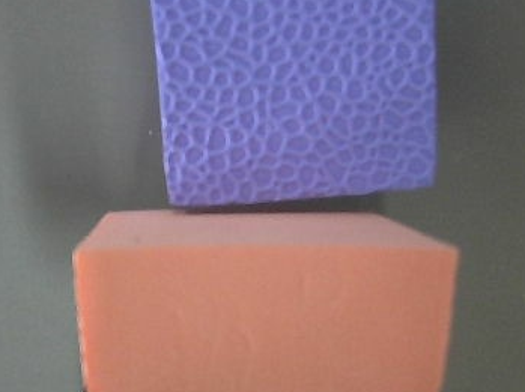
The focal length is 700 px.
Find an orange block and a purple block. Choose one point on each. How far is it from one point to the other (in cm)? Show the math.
Orange block: at (270, 385), depth ≈ 11.9 cm
Purple block: at (298, 54), depth ≈ 14.5 cm
Difference across the image ≈ 6.3 cm
Depth difference = 14.5 - 11.9 = 2.6 cm
Straight-line distance = √(difference across the image² + depth difference²) = √(6.3² + 2.6²) = 6.8 cm
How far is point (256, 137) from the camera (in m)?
0.148
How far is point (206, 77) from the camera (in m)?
0.145
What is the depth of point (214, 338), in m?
0.117
